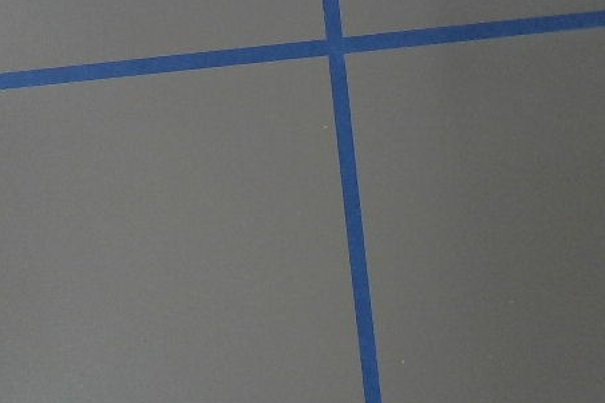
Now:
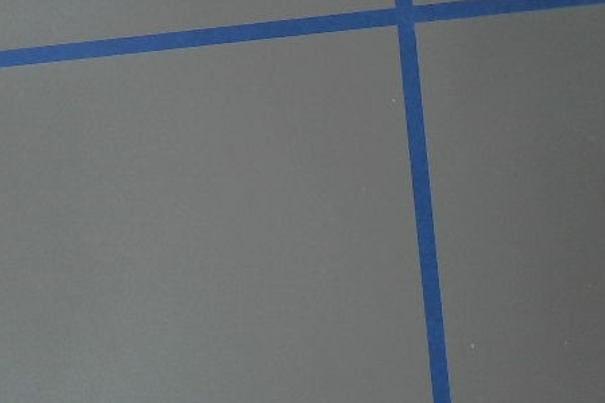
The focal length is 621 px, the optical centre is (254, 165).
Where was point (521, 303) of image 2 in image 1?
[447, 320]
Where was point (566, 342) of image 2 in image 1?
[490, 356]
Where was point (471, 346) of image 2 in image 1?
[402, 362]
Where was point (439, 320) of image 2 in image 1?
[371, 338]
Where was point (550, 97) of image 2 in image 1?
[472, 124]
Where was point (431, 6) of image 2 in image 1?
[360, 37]
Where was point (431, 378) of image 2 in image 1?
[364, 393]
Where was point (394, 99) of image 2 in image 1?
[325, 126]
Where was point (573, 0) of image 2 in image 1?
[491, 33]
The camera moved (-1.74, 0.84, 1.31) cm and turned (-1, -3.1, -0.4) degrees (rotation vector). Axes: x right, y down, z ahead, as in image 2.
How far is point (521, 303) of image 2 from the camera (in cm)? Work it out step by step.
Same point in image 1: (447, 320)
Lens distortion: small
Without the rotation = (447, 320) rotated by (1, 3.1, 0.4) degrees = (483, 313)
Disparity in x = 483 - 521 = -38 px
Pixels from centre = 483 - 254 = 229 px
Depth = (focal length * move right - pixels from centre * move ahead) / disparity = (621 * (-1.74) - 229 * 1.31) / (-38) = (-1080.54 - 299.99) / (-38) = -1380.53 / (-38) = 36.3 cm
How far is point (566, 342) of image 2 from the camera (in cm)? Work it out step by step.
Same point in image 1: (490, 356)
Lens distortion: small
Without the rotation = (490, 356) rotated by (1, 3.1, 0.4) degrees = (527, 350)
Disparity in x = 527 - 566 = -39 px
Pixels from centre = 527 - 254 = 273 px
Depth = (focal length * move right - pixels from centre * move ahead) / disparity = (621 * (-1.74) - 273 * 1.31) / (-39) = (-1080.54 - 357.63) / (-39) = -1438.17 / (-39) = 36.9 cm
